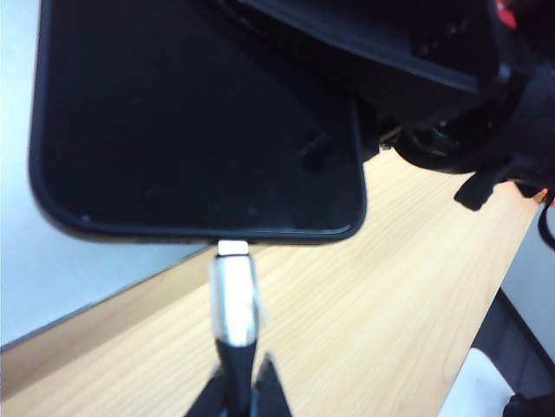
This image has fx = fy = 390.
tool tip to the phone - 2 inches.
